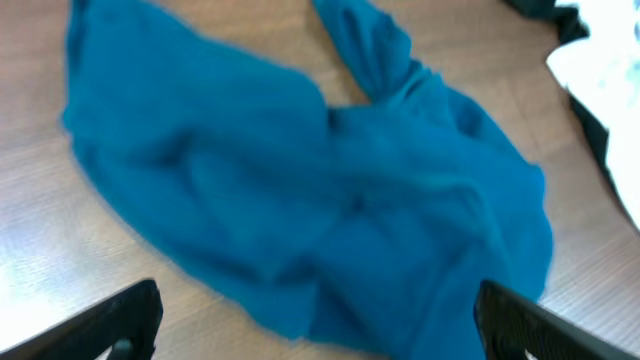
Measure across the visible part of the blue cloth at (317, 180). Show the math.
True size ≈ 36.5 cm
Edges: (91, 180), (543, 180)
Size in the image = 543 - 91 = 452 px
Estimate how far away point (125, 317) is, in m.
0.08
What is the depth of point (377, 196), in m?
0.24
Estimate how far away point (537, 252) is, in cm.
27.5
